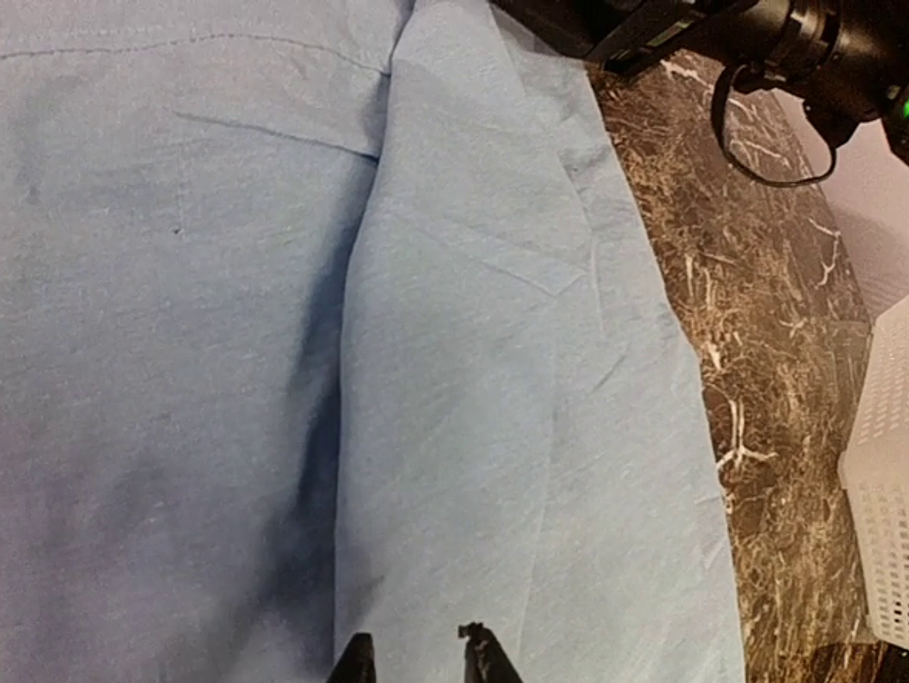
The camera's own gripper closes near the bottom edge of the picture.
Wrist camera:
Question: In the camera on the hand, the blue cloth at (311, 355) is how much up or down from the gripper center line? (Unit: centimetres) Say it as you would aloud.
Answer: up four centimetres

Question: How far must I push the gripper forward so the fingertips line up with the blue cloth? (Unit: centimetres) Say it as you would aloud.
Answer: six centimetres

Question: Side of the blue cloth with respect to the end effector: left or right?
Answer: left

